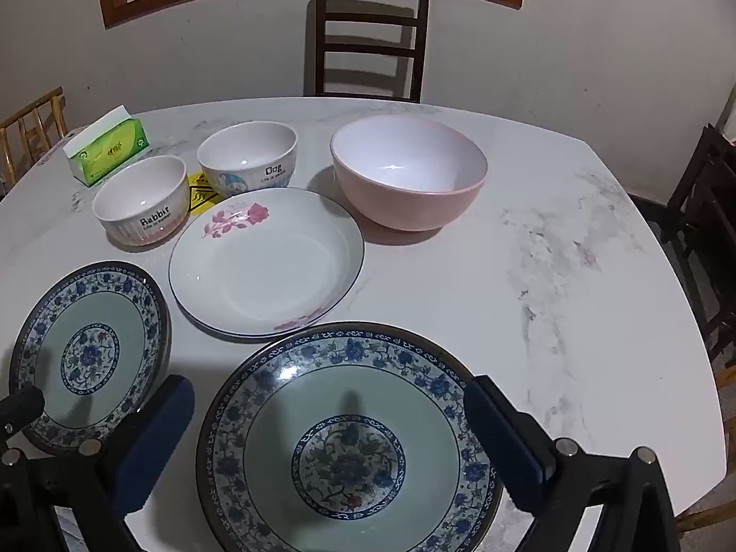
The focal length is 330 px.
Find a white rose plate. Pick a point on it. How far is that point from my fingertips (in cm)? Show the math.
Where the fingertips would meet: at (330, 370), depth ≈ 12.9 cm
White rose plate: at (266, 262), depth ≈ 30.4 cm
Ahead = object depth − fingertip depth = 30.4 − 12.9 = 17.5 cm
Right of the fingertips ≈ -5.8 cm
Down from the fingertips ≈ -5.2 cm
Total distance = √(ahead² + right² + down²) = √(17.5² + (-5.8)² + (-5.2)²) = 19.2 cm
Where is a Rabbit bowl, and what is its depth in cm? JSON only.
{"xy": [140, 201], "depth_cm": 34.5}
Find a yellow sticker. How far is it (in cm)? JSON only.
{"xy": [204, 198], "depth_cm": 37.3}
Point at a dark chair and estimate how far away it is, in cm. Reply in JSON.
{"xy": [370, 50], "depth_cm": 84.1}
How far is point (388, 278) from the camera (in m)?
0.290
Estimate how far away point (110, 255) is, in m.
0.320
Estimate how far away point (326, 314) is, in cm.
26.7
